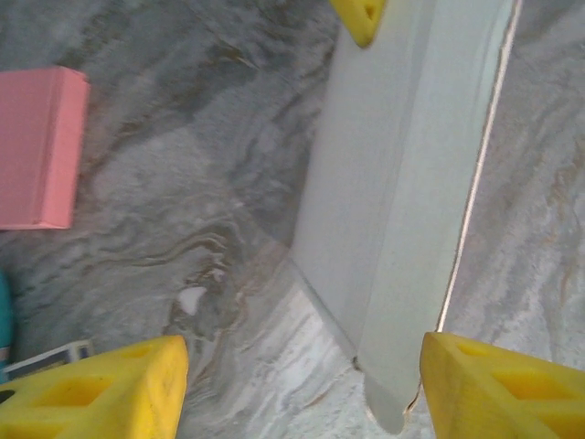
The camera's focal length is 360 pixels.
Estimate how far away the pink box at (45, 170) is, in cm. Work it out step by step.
Physical span ≈ 13.1 cm
Endpoints: (45, 68), (45, 229)
Span in pixels = 229 - 68 = 161 px
Depth = focal length · physical span / span in pixels = 360 · 13.1 / 161 = 29.3 cm
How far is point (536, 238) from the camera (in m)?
0.232
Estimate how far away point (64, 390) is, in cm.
6.9
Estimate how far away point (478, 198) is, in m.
0.243
